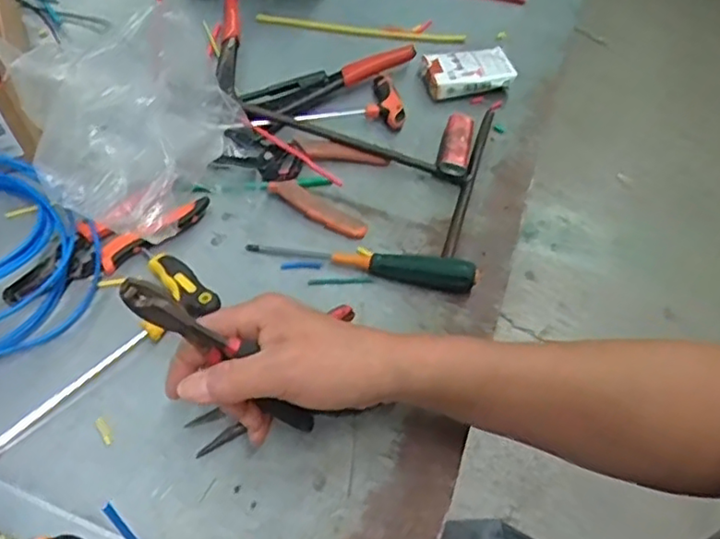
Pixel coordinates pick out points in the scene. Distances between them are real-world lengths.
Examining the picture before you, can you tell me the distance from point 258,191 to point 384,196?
0.373ft

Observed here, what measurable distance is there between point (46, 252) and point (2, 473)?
0.17 metres

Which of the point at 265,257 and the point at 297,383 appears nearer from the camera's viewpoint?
the point at 297,383

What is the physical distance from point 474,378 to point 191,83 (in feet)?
1.12

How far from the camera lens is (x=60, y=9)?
2.277 feet

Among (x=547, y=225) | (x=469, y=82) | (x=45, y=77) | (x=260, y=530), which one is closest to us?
(x=260, y=530)

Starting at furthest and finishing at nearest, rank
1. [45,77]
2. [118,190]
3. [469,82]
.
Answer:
[469,82]
[45,77]
[118,190]

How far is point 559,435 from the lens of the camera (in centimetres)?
41.0

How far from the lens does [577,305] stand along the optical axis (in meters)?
1.35

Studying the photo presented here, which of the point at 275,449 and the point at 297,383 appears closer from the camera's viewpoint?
the point at 297,383

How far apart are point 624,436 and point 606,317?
1027 mm

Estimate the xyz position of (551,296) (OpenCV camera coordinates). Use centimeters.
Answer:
(38.8, 5.5, 130.4)

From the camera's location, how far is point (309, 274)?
53.2 centimetres

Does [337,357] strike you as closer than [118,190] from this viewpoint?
Yes

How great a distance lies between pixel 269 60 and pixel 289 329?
0.41 metres

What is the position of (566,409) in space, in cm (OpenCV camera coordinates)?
(12.9, 8.7, 40.2)

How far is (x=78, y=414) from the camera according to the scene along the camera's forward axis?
45.6 centimetres

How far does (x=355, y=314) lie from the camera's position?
504 mm

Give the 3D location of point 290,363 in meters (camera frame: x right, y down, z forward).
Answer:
(-0.040, 0.054, 0.374)

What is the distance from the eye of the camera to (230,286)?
1.721ft

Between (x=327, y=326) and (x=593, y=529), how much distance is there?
2.660 feet

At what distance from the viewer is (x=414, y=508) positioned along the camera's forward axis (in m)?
0.44

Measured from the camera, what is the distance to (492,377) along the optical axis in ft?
1.31
